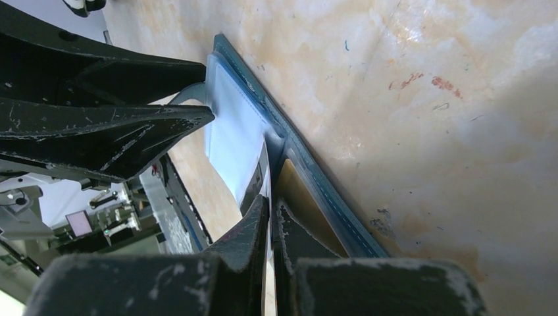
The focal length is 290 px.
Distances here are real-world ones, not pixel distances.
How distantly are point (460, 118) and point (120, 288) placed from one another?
0.078 m

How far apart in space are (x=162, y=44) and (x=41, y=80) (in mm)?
131

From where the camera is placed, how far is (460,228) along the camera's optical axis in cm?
8.0

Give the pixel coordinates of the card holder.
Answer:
[316,191]

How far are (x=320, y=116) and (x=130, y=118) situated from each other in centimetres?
10.8

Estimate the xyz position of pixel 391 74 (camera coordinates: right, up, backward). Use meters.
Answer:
(0.033, 0.025, -0.083)

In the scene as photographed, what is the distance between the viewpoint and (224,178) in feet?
0.727

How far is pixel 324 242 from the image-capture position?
13.1 centimetres

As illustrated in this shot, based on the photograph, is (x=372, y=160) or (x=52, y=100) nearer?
(x=372, y=160)

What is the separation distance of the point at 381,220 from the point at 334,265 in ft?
0.259

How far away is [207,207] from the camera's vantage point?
0.331 metres

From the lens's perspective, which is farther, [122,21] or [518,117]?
[122,21]

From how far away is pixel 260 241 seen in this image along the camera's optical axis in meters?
0.086

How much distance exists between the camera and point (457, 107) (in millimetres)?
71

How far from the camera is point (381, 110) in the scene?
3.52 inches

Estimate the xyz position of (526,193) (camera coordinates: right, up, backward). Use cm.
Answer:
(5.6, -0.8, -6.4)

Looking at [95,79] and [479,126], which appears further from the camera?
[95,79]

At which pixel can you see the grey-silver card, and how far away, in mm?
(262,172), 154 mm

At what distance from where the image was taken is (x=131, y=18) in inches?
14.09
